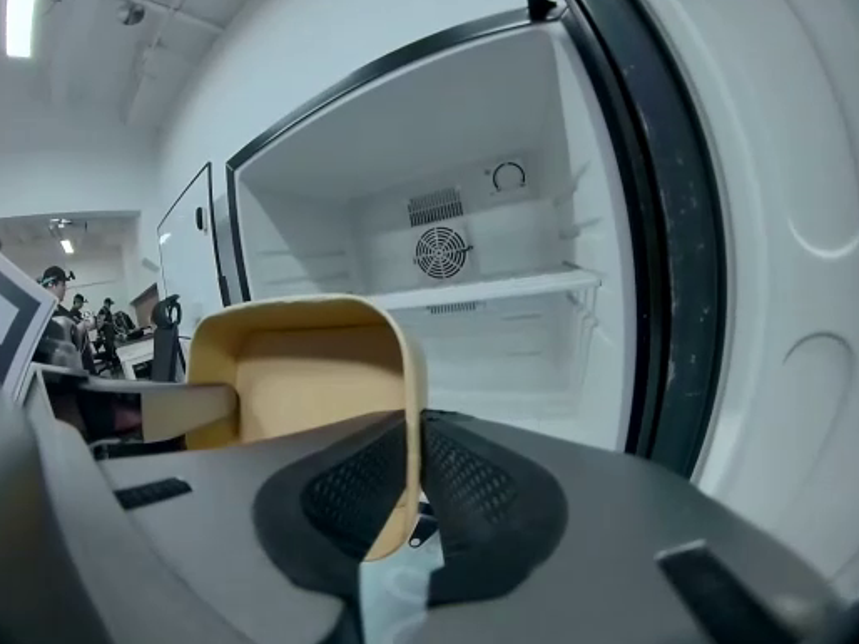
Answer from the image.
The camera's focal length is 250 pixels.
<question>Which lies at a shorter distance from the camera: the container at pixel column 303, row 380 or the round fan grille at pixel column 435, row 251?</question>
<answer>container</answer>
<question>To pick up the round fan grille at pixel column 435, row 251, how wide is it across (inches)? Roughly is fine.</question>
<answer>3</answer>
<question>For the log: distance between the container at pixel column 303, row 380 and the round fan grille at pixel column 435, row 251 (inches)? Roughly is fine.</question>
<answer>12</answer>
